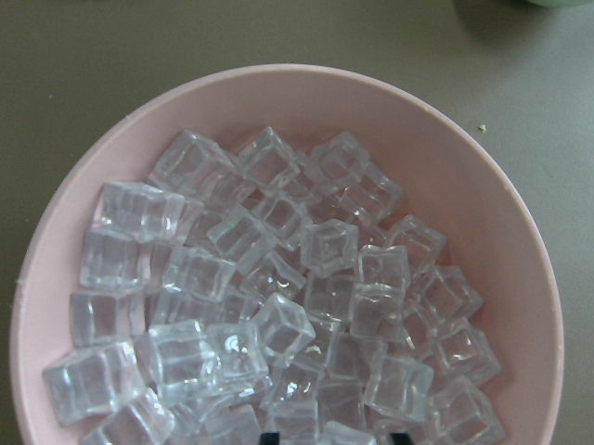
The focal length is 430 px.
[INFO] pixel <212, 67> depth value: 10.9 inches
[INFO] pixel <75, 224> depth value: 6.3 inches
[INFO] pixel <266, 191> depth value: 7.9 inches
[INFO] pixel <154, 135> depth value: 6.8 inches
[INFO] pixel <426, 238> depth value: 8.5 inches
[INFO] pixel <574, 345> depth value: 10.7 inches
